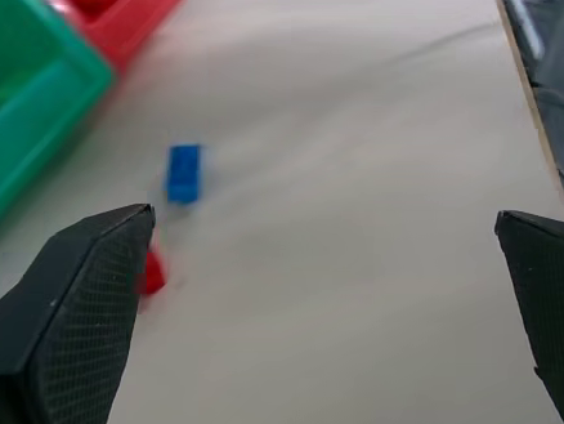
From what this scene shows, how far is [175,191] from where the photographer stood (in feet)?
0.782

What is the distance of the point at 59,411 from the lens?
0.206 feet

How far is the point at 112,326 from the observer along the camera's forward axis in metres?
0.079

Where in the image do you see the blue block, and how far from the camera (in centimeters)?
(182, 172), 24.1 centimeters

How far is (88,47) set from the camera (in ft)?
0.855

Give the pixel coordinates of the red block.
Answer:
(148, 271)

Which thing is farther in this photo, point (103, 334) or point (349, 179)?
point (349, 179)

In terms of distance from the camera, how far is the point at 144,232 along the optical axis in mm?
98

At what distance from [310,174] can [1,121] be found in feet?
0.464

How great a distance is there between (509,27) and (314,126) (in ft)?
0.615

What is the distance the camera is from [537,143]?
0.889ft

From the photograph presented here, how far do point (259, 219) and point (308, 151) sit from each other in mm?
54

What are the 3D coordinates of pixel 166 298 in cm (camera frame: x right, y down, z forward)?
(-4.6, 3.5, 20.6)

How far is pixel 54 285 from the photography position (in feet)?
0.220

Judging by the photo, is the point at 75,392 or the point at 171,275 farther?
the point at 171,275

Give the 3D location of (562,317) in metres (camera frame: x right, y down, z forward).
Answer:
(0.044, 0.017, 0.079)

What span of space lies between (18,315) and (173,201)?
7.04 inches

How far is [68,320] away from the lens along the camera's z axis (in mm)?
65

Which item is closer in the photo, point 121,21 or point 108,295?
point 108,295
